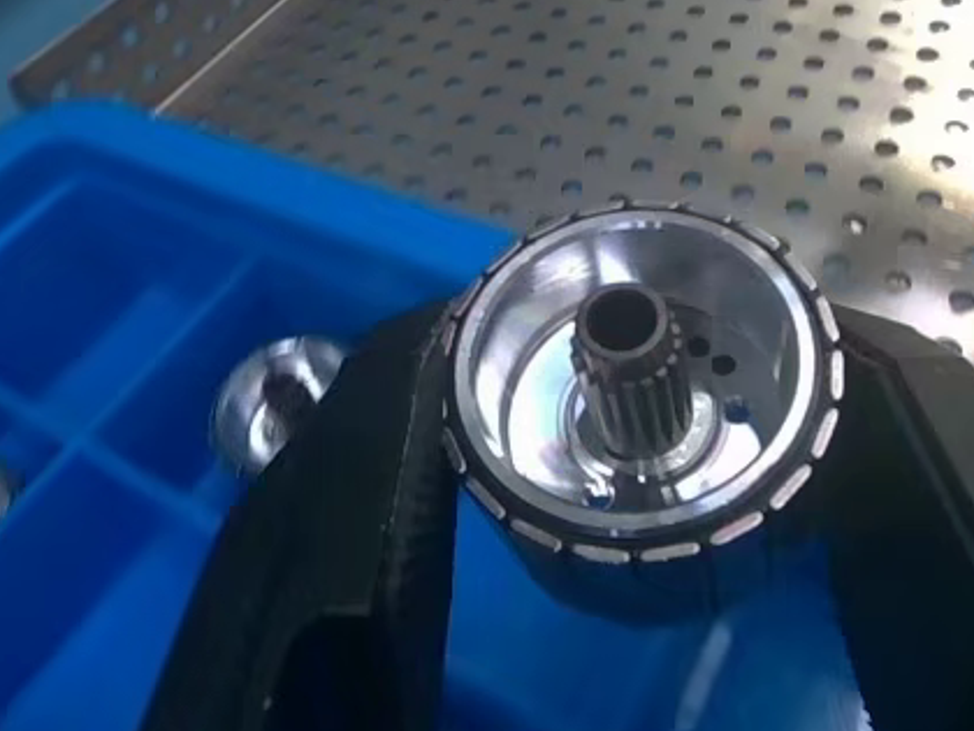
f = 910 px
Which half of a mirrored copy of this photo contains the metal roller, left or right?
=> left
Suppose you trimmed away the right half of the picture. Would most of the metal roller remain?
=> no
